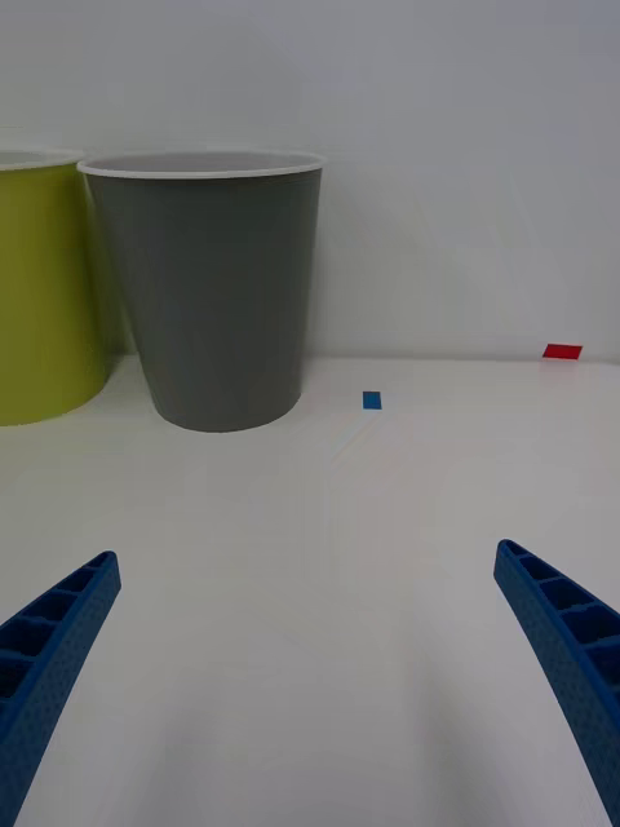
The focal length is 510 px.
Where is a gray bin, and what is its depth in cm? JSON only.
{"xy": [213, 292], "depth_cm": 40.3}
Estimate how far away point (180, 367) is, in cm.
44.7
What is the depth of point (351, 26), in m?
0.457
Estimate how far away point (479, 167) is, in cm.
51.7
